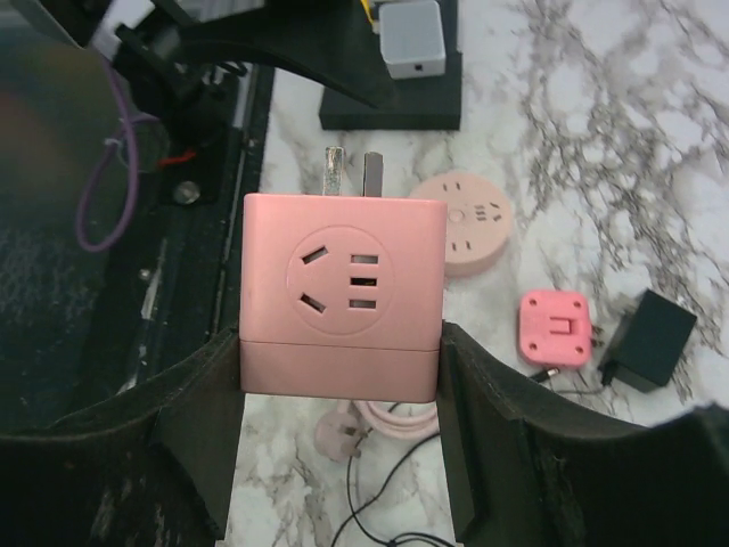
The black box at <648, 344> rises three centimetres from the work surface.
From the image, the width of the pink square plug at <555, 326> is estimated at six centimetres.
